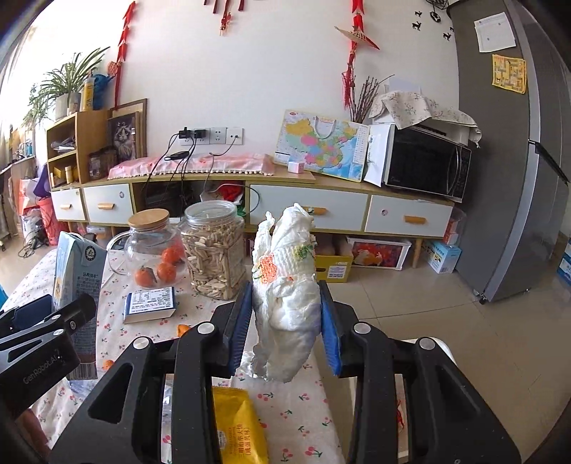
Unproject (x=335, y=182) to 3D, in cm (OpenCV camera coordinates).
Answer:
(21.0, -21.4, 89.6)

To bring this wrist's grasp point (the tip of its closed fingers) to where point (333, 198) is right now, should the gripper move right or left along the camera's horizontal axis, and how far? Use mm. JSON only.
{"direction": "right", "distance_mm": 186}

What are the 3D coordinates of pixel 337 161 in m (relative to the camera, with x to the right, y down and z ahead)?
(0.238, -0.327, 0.952)

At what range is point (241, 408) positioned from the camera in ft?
0.593

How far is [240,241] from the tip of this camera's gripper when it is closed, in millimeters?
250

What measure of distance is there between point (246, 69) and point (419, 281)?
53.52 inches

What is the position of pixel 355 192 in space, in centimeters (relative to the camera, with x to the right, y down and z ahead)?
(28.0, -16.1, 83.9)

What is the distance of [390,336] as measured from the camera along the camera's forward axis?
2.143 feet

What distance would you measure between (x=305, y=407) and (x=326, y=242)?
922 mm

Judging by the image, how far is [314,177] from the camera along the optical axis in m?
0.857

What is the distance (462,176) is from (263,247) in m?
1.055

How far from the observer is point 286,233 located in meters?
0.118

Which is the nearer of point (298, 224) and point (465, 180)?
point (298, 224)

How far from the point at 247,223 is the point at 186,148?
1.821 feet

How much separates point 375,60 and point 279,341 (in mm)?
1284

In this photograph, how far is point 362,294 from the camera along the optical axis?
857mm

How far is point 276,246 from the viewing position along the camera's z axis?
0.115m

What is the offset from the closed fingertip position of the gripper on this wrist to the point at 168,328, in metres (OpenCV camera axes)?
(-0.184, 0.112, 0.155)

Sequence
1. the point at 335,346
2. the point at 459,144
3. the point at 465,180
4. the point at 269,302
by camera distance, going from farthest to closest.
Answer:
the point at 465,180 > the point at 459,144 > the point at 269,302 > the point at 335,346

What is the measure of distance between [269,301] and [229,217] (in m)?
0.241

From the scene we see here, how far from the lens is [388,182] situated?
772 mm

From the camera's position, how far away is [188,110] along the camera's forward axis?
0.928m

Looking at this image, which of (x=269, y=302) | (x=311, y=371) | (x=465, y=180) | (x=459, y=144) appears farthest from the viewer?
(x=465, y=180)

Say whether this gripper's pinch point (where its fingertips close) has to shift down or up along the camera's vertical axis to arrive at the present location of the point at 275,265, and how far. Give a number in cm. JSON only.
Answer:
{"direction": "up", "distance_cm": 2.0}

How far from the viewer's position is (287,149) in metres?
0.981

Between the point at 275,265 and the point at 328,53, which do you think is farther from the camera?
the point at 328,53

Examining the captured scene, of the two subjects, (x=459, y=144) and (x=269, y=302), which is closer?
(x=269, y=302)
